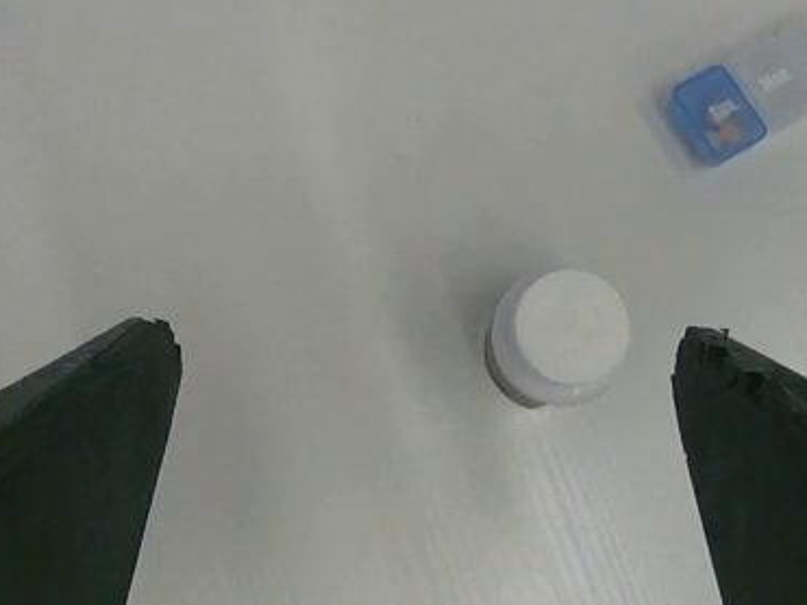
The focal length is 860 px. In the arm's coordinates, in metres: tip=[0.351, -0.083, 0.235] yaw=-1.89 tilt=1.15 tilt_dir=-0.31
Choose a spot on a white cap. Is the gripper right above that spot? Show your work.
White cap: pixel (560, 329)
Where the gripper would land: (436, 422)
Error right in the picture: about 0.041 m
Error up in the picture: about 0.025 m
Picture right, in the arm's axes = (cos(yaw), sin(yaw)) = (cos(-1.89), sin(-1.89)) = (-0.314, -0.949)
Picture up, in the arm's axes = (-sin(yaw), cos(yaw)) = (0.949, -0.314)
Move = error right * picture right + error up * picture up = 0.041 * (-0.314, -0.949) + 0.025 * (0.949, -0.314) = (0.011, -0.047) m
Target = tip + move = (0.351, -0.083) + (0.011, -0.047) = (0.362, -0.130) m
Length of the move = sqrt(0.011^2 + (-0.047)^2) = 0.048 m
Lined up (within 0.02 m)? 0.048 >= 0.02, so no
